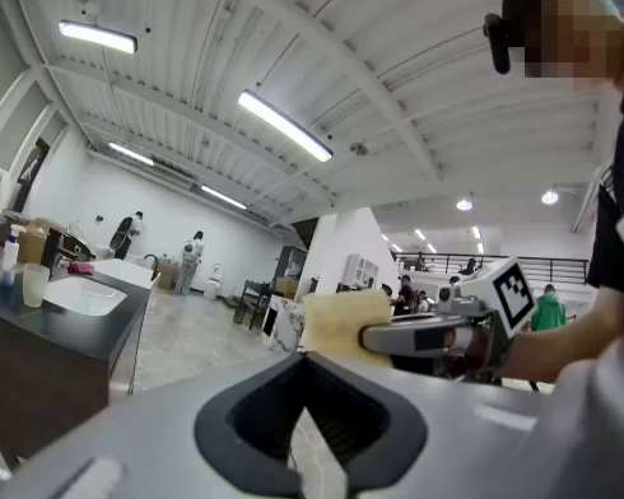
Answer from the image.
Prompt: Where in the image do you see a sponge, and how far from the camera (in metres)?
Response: (x=336, y=320), 0.17 m

